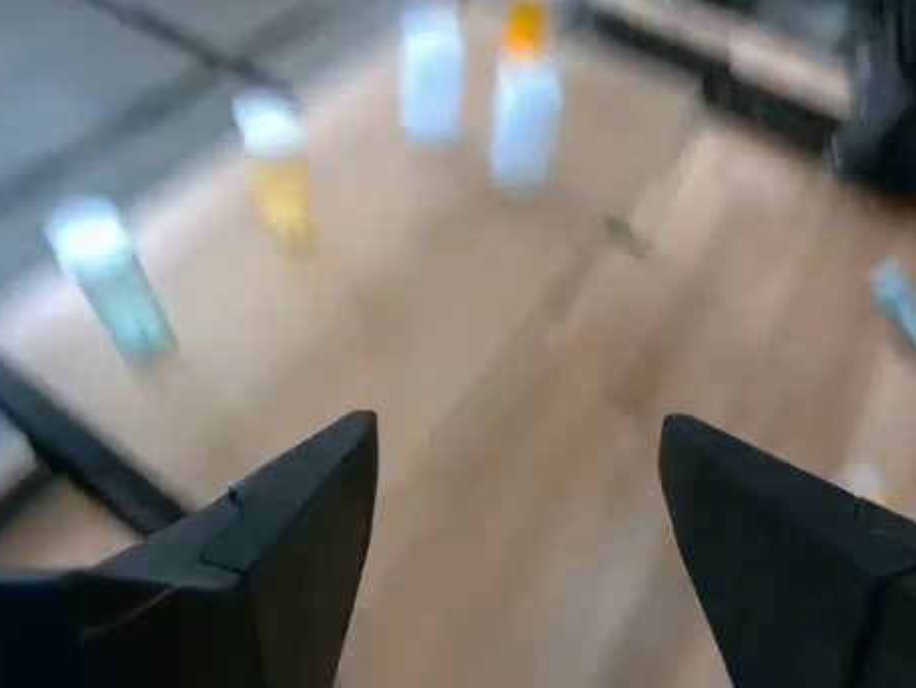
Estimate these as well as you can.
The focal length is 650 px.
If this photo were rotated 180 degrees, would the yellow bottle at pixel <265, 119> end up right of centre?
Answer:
Yes
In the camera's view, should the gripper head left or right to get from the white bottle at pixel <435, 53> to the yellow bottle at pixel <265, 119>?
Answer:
Left
